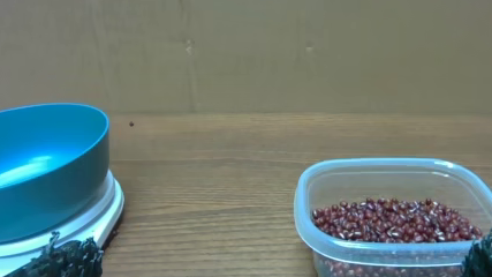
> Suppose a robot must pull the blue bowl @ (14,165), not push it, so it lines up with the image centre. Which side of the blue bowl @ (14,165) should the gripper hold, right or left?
right
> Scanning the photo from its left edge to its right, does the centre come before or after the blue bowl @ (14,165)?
after
